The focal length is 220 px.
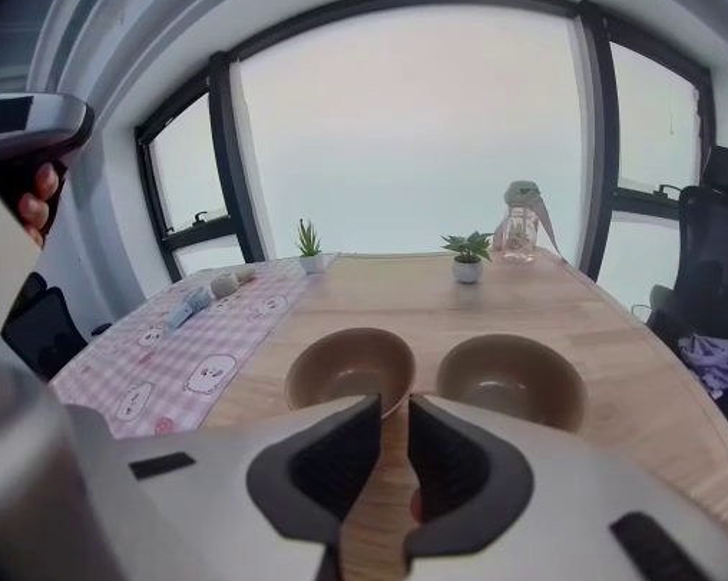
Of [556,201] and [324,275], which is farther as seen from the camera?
[556,201]

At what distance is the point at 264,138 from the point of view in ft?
2.933

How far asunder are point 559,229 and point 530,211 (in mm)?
618

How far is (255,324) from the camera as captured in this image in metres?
0.390

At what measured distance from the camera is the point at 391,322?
322 millimetres

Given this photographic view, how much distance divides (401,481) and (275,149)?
1.215 m

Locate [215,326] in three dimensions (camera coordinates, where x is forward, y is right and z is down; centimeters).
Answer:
(40.4, -30.4, 7.3)

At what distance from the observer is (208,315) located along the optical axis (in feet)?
1.500

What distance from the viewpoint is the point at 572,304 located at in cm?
25.5

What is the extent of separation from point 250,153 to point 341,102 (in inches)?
20.92

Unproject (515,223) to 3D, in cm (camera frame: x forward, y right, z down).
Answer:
(40.2, 33.8, -15.4)

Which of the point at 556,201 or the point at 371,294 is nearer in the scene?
the point at 371,294

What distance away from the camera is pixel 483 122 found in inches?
24.53

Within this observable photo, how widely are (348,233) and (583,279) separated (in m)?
0.900

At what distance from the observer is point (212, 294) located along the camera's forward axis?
0.563m

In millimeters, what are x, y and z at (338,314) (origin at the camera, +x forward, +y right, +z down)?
(372, -43, 41)

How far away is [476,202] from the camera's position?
0.773 meters

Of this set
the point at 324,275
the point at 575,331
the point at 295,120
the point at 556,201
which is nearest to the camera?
the point at 575,331

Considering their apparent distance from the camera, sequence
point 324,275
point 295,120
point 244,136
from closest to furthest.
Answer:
point 324,275 < point 295,120 < point 244,136

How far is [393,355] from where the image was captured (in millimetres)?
214

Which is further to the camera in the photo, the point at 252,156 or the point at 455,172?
the point at 252,156

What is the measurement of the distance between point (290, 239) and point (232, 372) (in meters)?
0.939

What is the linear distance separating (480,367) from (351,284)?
338mm
